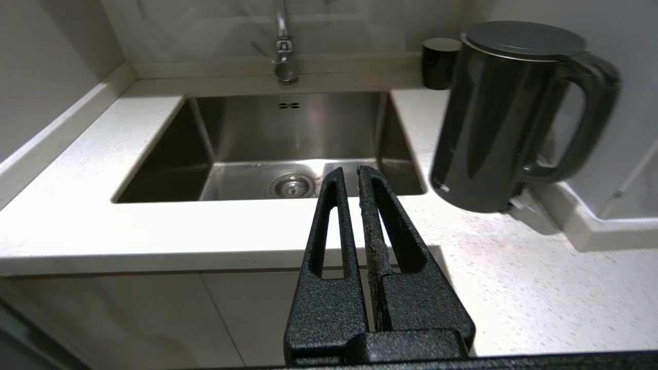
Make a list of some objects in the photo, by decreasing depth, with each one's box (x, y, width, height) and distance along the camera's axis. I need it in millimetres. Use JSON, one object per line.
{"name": "stainless steel sink", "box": [116, 92, 309, 110], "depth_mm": 905}
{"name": "chrome faucet", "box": [274, 0, 24, 84], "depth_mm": 784}
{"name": "black cup", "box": [422, 38, 40, 52], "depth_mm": 725}
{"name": "dark gray electric kettle", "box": [430, 22, 189, 191], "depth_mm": 362}

